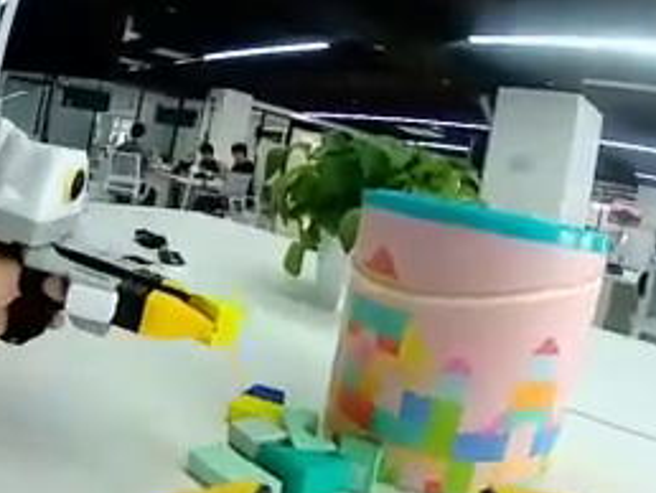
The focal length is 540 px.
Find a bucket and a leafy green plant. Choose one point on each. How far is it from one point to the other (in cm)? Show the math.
Bucket: at (469, 313), depth ~ 33.0 cm
Leafy green plant: at (316, 189), depth ~ 80.4 cm
Gap in the image plane ~ 18.5 cm
Depth gap = 80.4 - 33.0 = 47.4 cm
Total distance = sqrt(gap in the image plane**2 + depth gap**2) = sqrt(18.5**2 + 47.4**2) = 50.9 cm
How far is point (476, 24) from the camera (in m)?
4.162
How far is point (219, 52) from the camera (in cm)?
574.0
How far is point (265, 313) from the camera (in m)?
0.765
